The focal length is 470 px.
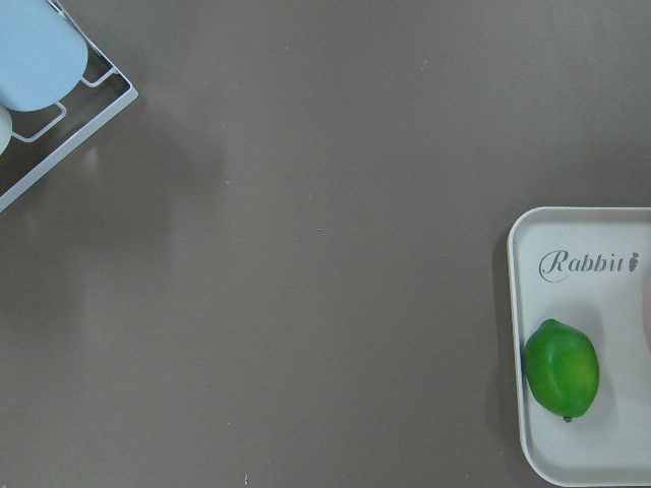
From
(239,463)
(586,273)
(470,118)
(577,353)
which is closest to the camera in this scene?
(577,353)

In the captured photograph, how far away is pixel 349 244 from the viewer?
403 mm

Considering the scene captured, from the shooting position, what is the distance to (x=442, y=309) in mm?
394

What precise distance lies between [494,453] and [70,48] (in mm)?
439

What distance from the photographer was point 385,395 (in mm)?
381

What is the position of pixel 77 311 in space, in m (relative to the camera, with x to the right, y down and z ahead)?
(-0.204, 0.053, 0.390)

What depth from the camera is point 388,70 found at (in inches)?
17.06

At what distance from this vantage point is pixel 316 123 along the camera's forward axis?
1.387 feet

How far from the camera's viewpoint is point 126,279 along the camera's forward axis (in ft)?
1.296

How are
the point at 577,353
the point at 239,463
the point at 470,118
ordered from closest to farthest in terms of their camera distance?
1. the point at 577,353
2. the point at 239,463
3. the point at 470,118

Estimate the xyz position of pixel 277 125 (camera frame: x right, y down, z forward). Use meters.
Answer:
(-0.043, -0.108, 0.422)

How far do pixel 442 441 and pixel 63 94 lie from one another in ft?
1.268

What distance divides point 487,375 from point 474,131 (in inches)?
8.33

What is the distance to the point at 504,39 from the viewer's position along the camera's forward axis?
44.1 centimetres

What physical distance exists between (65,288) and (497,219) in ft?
1.214

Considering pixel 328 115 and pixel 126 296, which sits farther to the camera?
pixel 328 115

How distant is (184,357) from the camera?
0.384 meters

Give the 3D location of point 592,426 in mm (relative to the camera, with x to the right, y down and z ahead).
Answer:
(213, 144, 377)

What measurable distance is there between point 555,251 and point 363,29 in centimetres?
26.4

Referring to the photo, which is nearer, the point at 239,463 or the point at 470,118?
the point at 239,463

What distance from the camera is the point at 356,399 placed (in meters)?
0.380

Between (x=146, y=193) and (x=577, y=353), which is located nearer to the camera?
(x=577, y=353)

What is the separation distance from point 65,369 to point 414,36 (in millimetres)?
420
